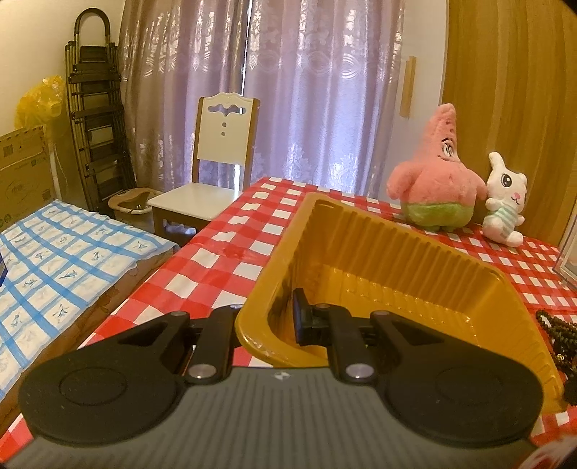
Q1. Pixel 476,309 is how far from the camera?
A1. Close to 23.2 cm.

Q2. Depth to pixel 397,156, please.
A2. Depth: 96.6 cm.

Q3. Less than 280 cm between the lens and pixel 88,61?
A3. Yes.

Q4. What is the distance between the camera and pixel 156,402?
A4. Somewhere near 4.5 cm.

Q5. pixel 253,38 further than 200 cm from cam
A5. No.

